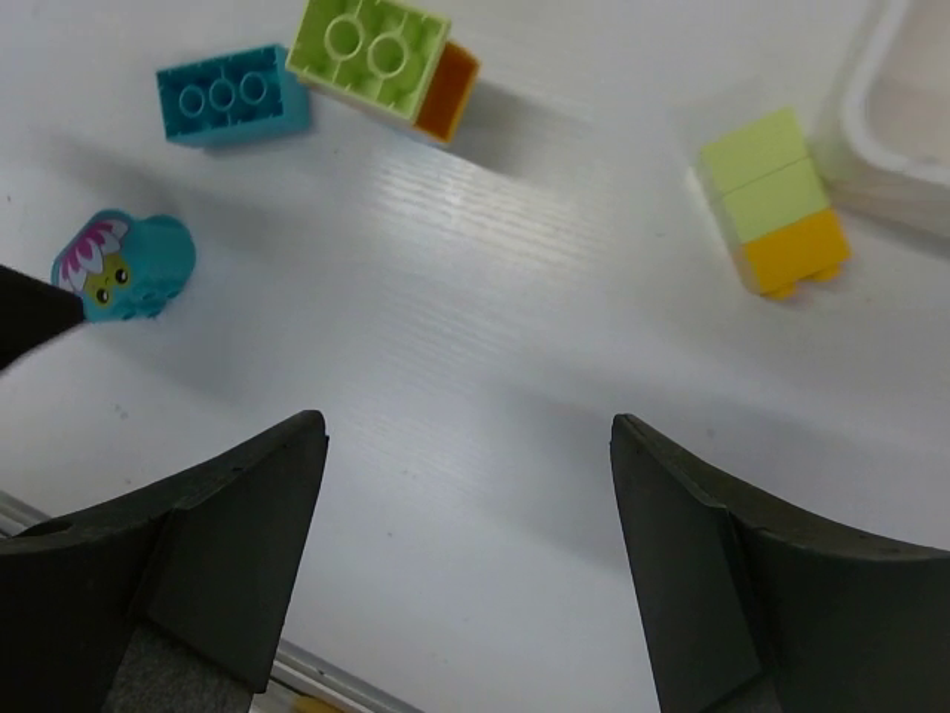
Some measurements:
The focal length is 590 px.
> To the gripper's fingertips, which is closer: the cyan lego at (239, 97) or the lime green brick at (790, 193)?
a. the lime green brick
b. the cyan lego
a
> does moving the cyan lego at (239, 97) to the white tray at (888, 164) mean bringing it closer to the camera or farther from the camera?
a. farther
b. closer
b
> Which way along the left-right axis of the frame is the hand from the white tray at (888, 164)?
a. right
b. left
b
